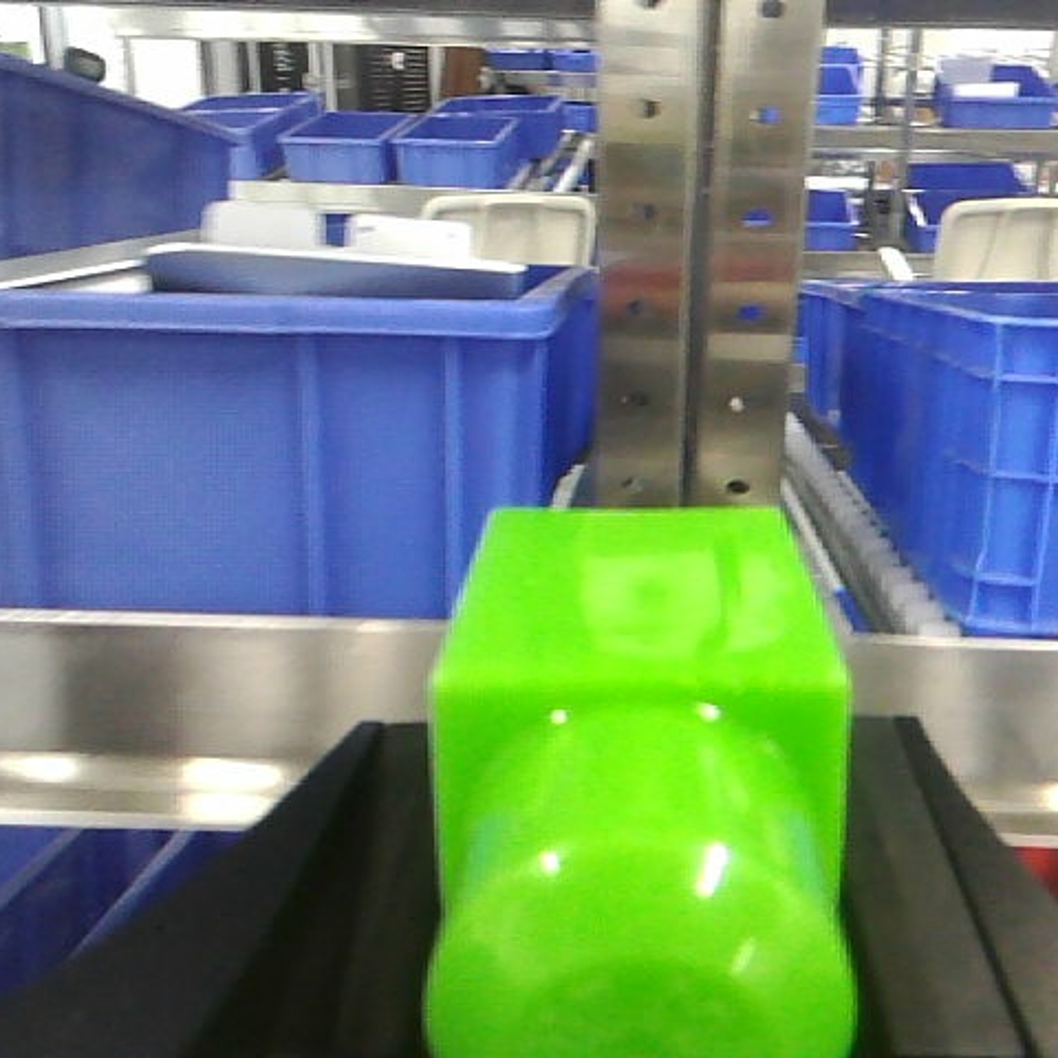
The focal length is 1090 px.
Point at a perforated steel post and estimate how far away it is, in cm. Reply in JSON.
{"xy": [688, 252], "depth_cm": 57.2}
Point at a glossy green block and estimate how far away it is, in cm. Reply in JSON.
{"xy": [640, 772], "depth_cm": 7.9}
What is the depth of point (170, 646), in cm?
51.9
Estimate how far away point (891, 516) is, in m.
0.718
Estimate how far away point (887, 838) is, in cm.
9.1
